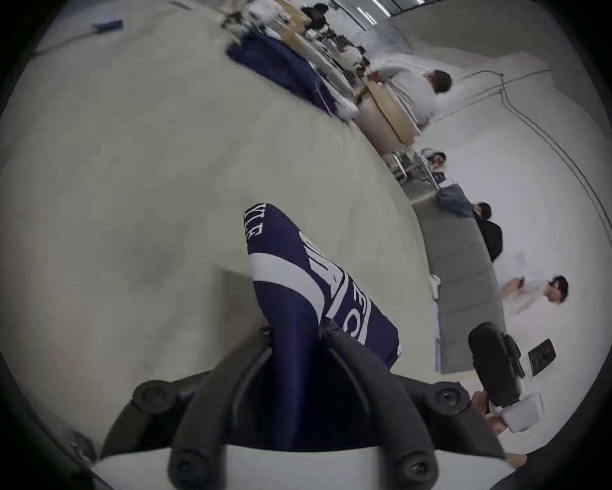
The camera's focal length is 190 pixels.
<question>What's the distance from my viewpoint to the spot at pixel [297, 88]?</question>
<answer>Looking through the camera, the spot at pixel [297, 88] is about 40.2 centimetres away.</answer>
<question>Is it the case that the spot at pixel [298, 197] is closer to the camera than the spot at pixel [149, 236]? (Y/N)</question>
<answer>N</answer>
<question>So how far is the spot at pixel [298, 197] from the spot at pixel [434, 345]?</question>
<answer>The estimated distance from the spot at pixel [434, 345] to the spot at pixel [298, 197] is 93.2 centimetres.</answer>
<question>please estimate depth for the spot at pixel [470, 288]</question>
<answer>Relative to the camera, the spot at pixel [470, 288] sits at a depth of 73.5 centimetres.</answer>
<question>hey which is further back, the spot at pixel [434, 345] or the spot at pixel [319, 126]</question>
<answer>When the spot at pixel [434, 345] and the spot at pixel [319, 126] are compared by camera distance, the farther is the spot at pixel [434, 345].</answer>
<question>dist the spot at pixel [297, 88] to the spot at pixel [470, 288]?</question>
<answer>In the real scene, the spot at pixel [297, 88] and the spot at pixel [470, 288] are separated by 114.7 centimetres, point to point.</answer>
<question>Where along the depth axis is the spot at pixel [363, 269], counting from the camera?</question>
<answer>The estimated depth of the spot at pixel [363, 269] from the camera is 37.9 centimetres.</answer>
